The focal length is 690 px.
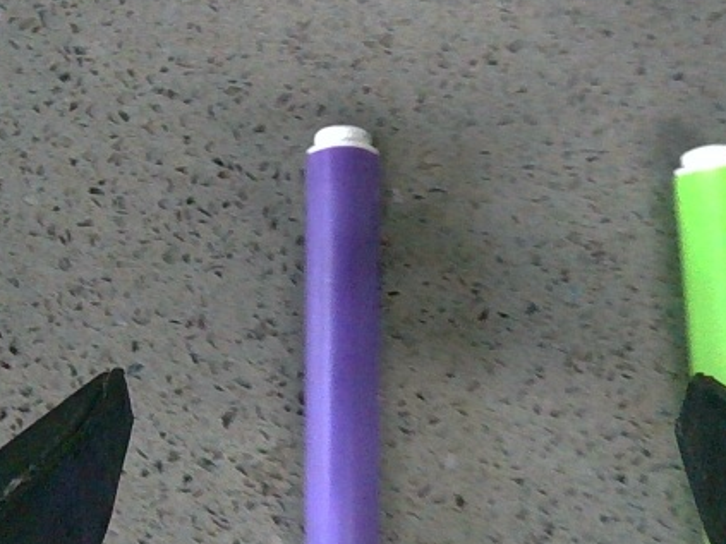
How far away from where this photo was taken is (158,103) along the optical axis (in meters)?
0.16

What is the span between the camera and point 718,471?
3.67 inches

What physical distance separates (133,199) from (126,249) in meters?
0.01

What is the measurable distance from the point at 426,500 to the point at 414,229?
6.0 centimetres

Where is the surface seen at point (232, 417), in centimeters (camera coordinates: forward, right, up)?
(15.2, -2.9, -3.2)

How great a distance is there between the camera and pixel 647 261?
15.9 centimetres

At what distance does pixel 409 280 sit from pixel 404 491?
4.7 centimetres

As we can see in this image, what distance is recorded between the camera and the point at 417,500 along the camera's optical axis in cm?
15.2

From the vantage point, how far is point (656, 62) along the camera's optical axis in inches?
6.51

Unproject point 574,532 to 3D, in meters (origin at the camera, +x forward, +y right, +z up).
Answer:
(0.152, 0.046, -0.057)

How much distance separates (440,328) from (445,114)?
0.165 feet

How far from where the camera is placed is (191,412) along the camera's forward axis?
151 mm

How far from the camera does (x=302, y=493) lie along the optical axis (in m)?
0.15

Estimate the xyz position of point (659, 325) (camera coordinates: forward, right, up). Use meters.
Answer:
(0.158, 0.067, -0.012)

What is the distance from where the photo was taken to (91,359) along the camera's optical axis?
0.496 ft

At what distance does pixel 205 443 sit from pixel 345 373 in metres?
0.04

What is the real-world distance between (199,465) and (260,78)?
0.09 meters

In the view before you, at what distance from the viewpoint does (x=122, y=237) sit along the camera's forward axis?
155 mm
